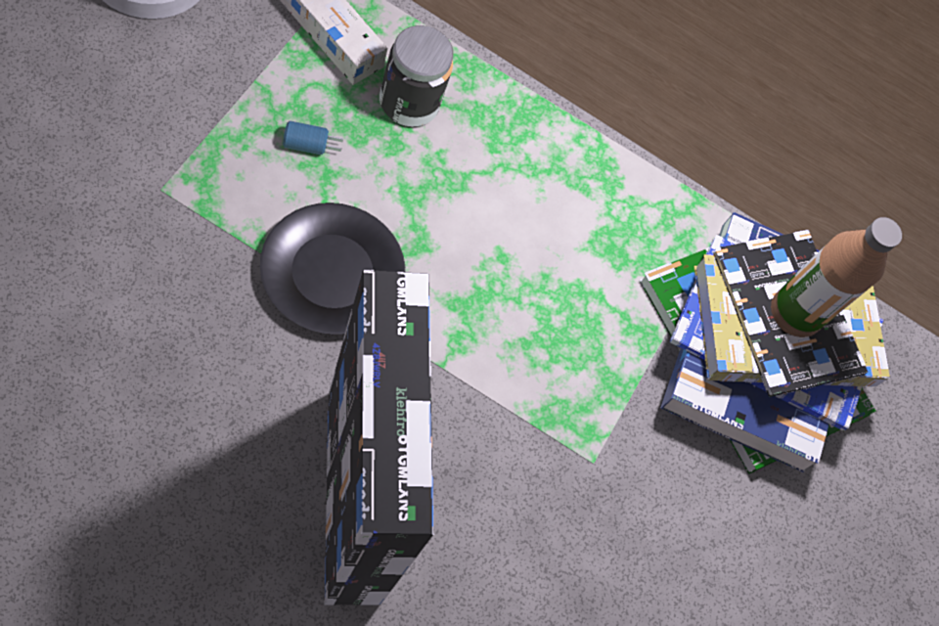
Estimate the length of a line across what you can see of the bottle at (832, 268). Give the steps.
Real size ≈ 5.7 cm
Endpoints: (818, 253), (858, 297)
Size in pixels = √((858 − 818)² + (297 − 253)²) = 59 px
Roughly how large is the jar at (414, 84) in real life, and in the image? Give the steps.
Real size ≈ 11.6 cm
Endpoints: (405, 124), (429, 26)
Size in pixels = √((429 − 405)² + (124 − 26)²) = 101 px
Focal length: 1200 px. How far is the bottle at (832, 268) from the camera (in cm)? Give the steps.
Distance from the camera = focal length × real size ÷ size in pixels = 1200 × 5.7 ÷ 59 = 115.9 cm
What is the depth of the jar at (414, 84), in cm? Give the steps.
Distance from the camera = focal length × real size ÷ size in pixels = 1200 × 11.6 ÷ 101 = 137.8 cm
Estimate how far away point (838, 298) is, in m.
1.171
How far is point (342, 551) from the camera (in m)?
1.010
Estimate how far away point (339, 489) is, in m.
1.064
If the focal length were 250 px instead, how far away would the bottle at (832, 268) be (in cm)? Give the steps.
Distance from the camera = focal length × real size ÷ size in pixels = 250 × 5.7 ÷ 59 = 24.2 cm
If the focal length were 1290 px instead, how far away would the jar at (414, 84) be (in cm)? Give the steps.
Distance from the camera = focal length × real size ÷ size in pixels = 1290 × 11.6 ÷ 101 = 148.2 cm
